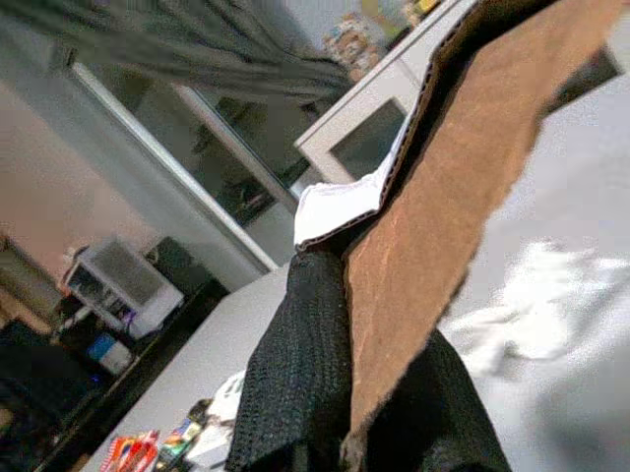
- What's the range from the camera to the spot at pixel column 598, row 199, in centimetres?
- 30.0 centimetres.
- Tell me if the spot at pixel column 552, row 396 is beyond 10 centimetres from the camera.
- Yes.
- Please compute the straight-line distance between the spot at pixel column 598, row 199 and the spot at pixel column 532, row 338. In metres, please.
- 0.137 metres.
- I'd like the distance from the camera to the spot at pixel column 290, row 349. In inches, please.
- 2.4 inches.
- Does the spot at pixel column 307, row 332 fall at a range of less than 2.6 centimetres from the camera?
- No.
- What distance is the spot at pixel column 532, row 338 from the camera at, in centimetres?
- 23.9 centimetres.
